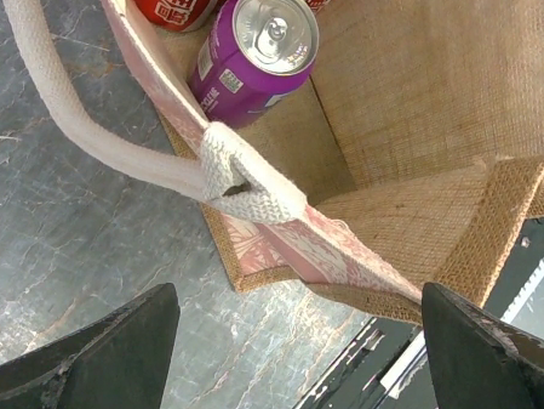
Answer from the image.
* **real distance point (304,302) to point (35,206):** 21.5 cm
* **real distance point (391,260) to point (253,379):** 21.9 cm
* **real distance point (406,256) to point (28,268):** 25.5 cm
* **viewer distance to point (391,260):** 20.2 cm
